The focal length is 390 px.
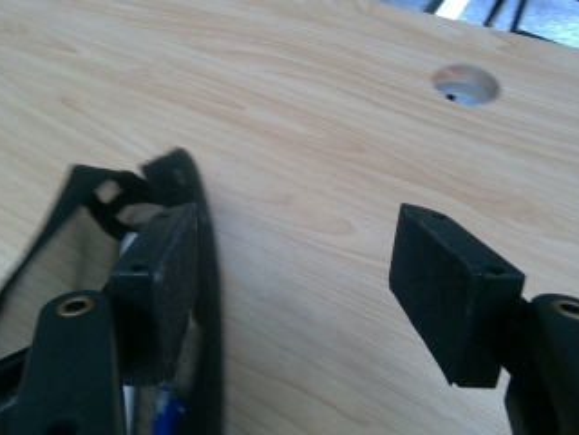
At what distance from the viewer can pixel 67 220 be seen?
0.161 m

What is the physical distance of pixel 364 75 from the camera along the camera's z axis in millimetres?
324

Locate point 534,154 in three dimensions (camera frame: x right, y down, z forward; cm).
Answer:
(16.3, -4.2, 27.6)

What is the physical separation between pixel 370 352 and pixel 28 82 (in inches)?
13.56

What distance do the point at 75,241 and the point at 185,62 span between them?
0.188 metres

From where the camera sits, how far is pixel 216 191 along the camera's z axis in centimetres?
25.6

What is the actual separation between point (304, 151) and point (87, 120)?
171 mm

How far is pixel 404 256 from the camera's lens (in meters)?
0.106

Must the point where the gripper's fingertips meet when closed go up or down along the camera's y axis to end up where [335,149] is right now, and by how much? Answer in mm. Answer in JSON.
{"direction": "up", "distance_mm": 54}

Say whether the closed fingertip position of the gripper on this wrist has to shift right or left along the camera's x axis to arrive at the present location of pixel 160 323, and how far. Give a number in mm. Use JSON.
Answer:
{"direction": "left", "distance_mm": 24}

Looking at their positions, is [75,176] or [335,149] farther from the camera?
[335,149]

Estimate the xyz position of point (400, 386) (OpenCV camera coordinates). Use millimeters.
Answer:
(53, 81, 193)

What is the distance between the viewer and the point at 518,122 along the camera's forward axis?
0.964ft

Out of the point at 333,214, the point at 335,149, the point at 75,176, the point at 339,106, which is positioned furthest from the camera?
the point at 339,106

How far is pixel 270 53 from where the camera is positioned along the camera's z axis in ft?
1.115

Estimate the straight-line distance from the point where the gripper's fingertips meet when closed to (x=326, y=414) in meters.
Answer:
0.113

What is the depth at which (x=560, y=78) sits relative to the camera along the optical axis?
0.321 m

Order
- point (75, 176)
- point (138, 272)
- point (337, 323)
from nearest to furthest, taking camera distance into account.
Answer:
point (138, 272)
point (75, 176)
point (337, 323)

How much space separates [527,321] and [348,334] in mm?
141

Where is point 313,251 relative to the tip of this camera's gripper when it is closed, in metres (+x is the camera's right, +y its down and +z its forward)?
(0.015, 0.013, 0.120)

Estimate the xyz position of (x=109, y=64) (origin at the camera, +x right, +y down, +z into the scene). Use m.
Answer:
(-0.159, -0.135, 0.333)

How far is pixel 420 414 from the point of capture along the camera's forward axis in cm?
18.6

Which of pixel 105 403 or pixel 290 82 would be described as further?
pixel 290 82

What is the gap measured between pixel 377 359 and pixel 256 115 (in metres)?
0.190

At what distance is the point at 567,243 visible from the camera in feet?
0.782

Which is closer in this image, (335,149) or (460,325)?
(460,325)
